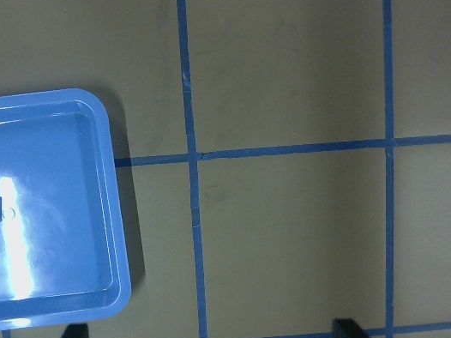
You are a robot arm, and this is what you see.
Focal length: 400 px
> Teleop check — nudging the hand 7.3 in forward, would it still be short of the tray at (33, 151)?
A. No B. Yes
B
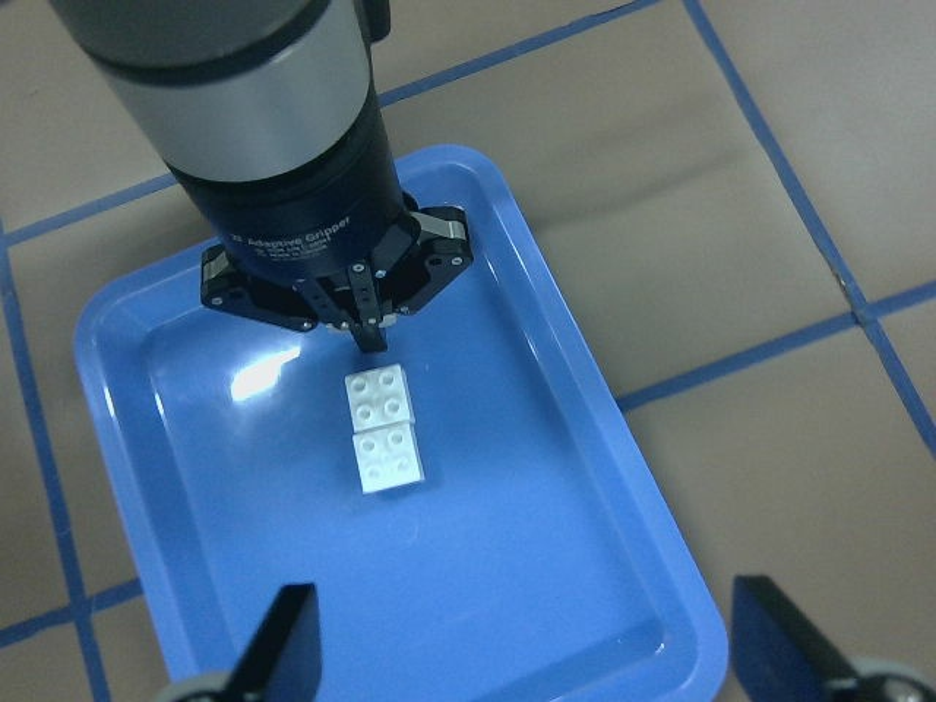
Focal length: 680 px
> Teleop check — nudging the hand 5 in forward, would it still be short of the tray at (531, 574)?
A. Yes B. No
A
